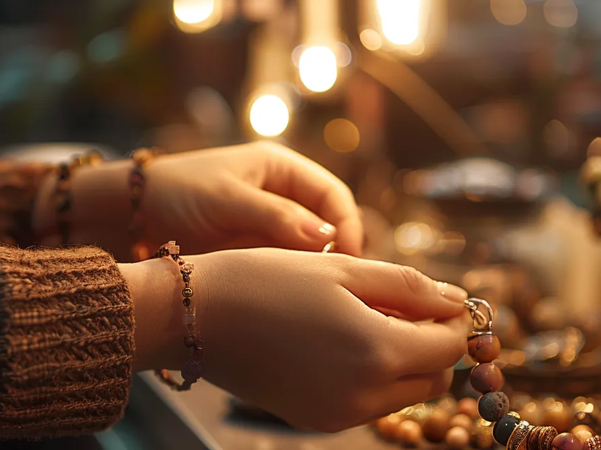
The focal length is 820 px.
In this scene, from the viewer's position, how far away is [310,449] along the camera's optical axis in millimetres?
743

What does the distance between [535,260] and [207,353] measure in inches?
30.6

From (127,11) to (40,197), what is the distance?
5.42 ft

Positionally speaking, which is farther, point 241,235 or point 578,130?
point 578,130

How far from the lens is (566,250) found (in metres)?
1.24

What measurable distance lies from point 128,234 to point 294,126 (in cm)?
117

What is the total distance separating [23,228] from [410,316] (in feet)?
1.64

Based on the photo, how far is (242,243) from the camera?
2.62 ft

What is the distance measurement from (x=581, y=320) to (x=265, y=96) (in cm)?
99

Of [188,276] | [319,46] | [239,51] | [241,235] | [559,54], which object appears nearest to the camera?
[188,276]

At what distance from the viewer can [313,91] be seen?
1795mm

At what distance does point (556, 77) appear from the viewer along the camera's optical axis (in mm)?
2063

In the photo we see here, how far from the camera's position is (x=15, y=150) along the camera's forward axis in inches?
83.1

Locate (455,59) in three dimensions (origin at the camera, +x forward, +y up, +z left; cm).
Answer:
(238, 48, -45)

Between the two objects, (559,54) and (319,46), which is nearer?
(319,46)

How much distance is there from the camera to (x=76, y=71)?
2485 millimetres

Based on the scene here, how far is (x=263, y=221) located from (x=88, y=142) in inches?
91.7

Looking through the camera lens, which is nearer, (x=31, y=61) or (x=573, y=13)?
(x=573, y=13)

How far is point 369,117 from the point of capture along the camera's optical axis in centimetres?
214

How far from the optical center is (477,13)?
2435mm

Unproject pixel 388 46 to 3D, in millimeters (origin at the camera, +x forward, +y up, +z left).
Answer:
(1667, 363, -178)

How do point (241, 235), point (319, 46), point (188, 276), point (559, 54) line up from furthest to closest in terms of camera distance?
point (559, 54)
point (319, 46)
point (241, 235)
point (188, 276)

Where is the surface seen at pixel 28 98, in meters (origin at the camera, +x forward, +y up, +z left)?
(2.50, 0.40, 0.85)
